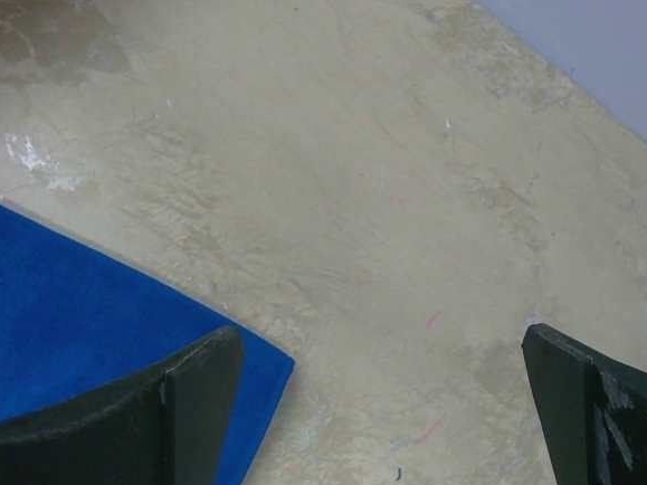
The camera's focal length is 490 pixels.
<question>The point at (437,81) is less than 0.8m from camera, true? (yes/no)</question>
<answer>Yes</answer>
<question>Using depth, how far is the point at (281,478) from the point at (437,81)?</question>
<answer>0.319m</answer>
<question>Say the depth of the point at (581,365).</question>
<answer>0.098m</answer>
